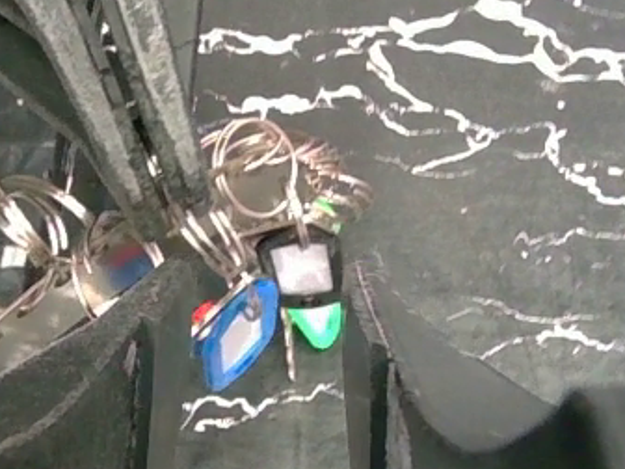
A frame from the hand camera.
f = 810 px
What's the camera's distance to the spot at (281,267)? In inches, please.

around 5.8 inches

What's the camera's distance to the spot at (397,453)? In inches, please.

around 3.3 inches

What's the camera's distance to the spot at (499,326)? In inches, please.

around 12.1 inches

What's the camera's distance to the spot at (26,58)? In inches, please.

around 6.4 inches

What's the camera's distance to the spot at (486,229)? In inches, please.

around 12.8 inches

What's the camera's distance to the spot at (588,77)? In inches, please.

around 14.0 inches

